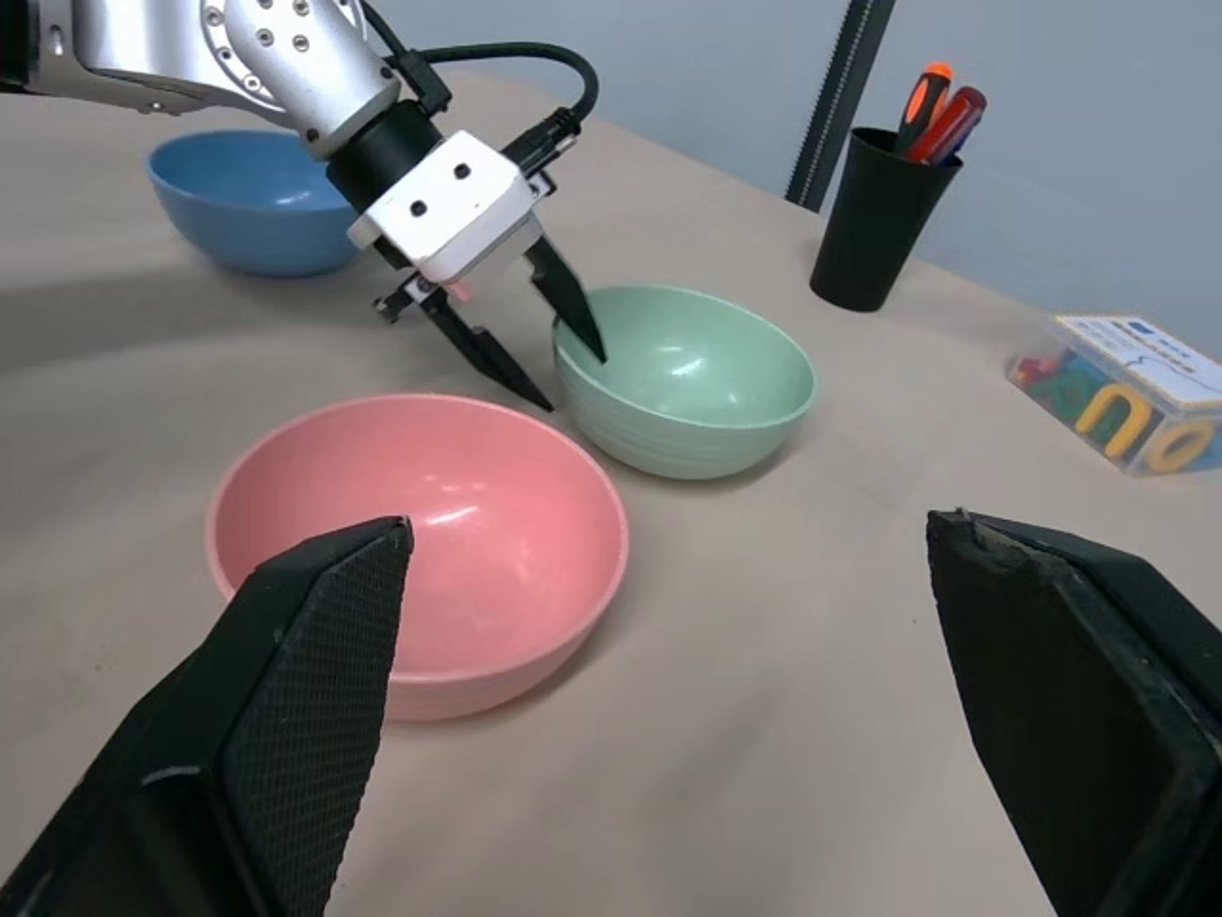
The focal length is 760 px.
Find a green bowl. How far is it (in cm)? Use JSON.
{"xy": [701, 390], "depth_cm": 41.3}
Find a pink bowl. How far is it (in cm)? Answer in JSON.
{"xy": [520, 524], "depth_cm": 29.9}
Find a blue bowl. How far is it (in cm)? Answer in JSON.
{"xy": [218, 176], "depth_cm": 45.9}
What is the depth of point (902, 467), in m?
0.41
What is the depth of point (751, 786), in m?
0.24
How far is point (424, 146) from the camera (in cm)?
29.7
